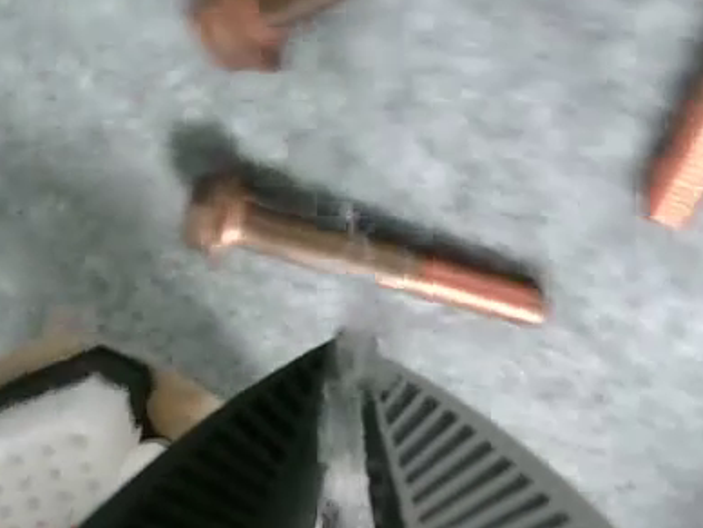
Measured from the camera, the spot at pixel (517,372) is 18.1 cm away.
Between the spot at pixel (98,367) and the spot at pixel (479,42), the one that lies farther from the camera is the spot at pixel (98,367).
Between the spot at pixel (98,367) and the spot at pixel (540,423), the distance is 10.7 cm.
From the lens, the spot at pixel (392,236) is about 16.6 cm away.
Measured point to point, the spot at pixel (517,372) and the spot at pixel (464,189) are 4.8 cm apart.
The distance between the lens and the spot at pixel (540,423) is 18.9 cm.
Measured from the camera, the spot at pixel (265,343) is 19.0 cm away.
